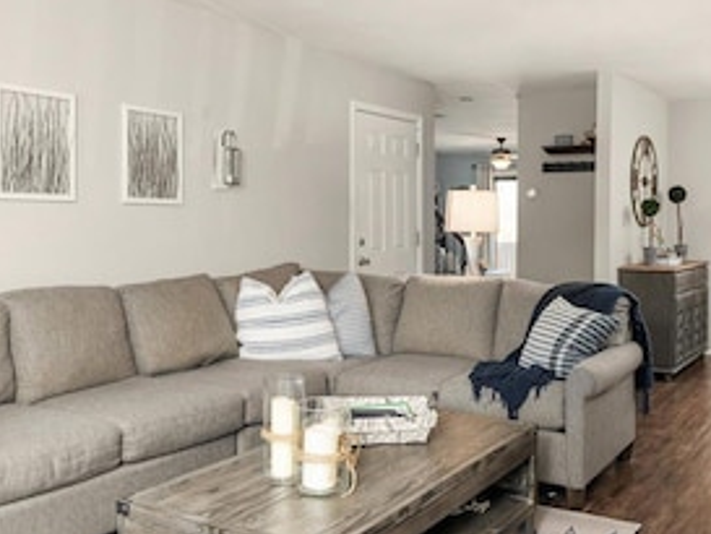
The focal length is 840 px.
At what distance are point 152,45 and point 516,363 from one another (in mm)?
2465

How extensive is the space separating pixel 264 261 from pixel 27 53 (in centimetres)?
191

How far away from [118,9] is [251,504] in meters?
2.85

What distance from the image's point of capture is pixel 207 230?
483 centimetres

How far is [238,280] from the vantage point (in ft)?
15.3

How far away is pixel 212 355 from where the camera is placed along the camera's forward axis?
4.22 metres

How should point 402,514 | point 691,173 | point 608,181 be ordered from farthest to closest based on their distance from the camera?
1. point 691,173
2. point 608,181
3. point 402,514

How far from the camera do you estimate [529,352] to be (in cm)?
385

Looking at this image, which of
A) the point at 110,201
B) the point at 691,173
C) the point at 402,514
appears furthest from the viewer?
the point at 691,173

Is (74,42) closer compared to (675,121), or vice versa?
(74,42)

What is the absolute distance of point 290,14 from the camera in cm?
471

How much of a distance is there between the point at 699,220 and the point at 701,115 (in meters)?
0.95

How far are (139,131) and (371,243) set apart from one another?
224 centimetres

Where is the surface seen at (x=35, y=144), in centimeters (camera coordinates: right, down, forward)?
(-143, -55, 386)

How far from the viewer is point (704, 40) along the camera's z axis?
5.11 m

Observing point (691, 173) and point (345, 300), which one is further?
point (691, 173)

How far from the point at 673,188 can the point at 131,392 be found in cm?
562

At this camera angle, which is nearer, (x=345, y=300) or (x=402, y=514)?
(x=402, y=514)

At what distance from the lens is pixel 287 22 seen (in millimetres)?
4904

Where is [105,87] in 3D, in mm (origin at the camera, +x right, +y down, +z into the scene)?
(-1217, -885, 4194)

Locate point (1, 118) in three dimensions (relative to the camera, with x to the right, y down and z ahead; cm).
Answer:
(-152, -64, 372)

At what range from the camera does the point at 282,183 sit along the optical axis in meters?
5.34

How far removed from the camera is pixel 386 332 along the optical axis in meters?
4.73
